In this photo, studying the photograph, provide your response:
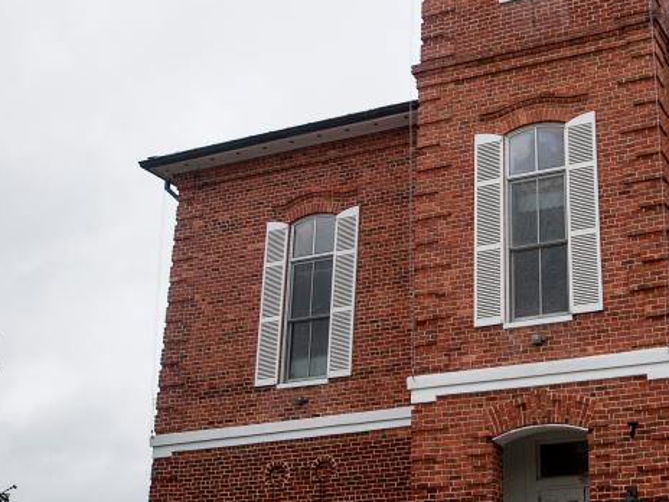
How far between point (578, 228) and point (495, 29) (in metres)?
3.38

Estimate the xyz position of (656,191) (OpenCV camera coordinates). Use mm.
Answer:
(4000, -744, 13344)

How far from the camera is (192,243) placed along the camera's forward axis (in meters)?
18.8

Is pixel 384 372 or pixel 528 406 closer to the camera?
pixel 528 406

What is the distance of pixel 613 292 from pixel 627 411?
59.3 inches

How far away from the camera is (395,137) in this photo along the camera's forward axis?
17123mm

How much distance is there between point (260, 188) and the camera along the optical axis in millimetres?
18366

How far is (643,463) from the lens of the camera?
12441 mm

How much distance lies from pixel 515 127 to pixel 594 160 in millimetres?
1340

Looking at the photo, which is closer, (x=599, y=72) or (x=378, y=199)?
(x=599, y=72)

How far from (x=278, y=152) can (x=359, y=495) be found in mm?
5713

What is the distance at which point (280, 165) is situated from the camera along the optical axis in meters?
18.2

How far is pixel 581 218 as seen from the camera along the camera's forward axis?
1394 centimetres

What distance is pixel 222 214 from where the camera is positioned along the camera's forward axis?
18.6 m

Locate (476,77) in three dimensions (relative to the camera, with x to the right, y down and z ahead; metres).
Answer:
(2.00, -2.45, 15.42)

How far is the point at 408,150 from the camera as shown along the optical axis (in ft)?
55.7

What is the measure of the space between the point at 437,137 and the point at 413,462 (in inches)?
176

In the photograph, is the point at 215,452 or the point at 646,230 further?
the point at 215,452

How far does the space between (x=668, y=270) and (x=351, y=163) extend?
20.0ft

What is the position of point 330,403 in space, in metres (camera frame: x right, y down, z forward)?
(-0.01, 2.21, 16.50)

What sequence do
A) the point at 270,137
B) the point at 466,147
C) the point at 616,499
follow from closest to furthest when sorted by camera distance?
the point at 616,499, the point at 466,147, the point at 270,137

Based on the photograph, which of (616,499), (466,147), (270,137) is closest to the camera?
(616,499)

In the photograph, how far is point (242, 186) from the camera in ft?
60.9
